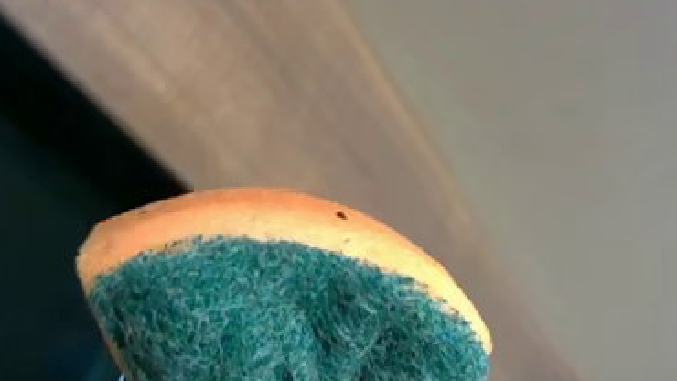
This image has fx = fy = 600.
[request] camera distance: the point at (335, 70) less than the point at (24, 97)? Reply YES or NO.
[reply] NO.
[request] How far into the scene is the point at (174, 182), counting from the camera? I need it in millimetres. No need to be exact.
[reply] About 238 mm.
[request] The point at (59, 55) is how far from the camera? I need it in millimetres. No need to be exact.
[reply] About 253 mm.
